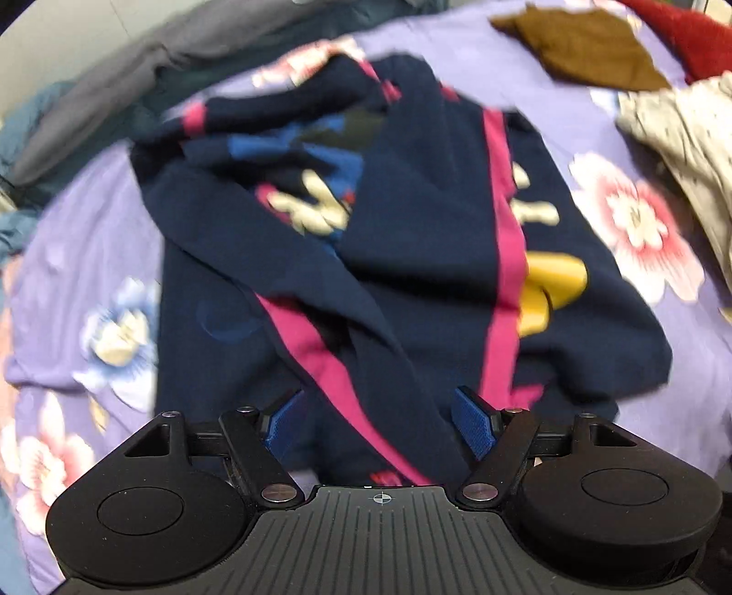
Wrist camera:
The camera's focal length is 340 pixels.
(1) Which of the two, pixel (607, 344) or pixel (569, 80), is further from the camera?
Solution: Pixel (569, 80).
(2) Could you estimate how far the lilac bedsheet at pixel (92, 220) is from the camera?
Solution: 27 cm.
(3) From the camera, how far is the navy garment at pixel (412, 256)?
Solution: 19 cm.
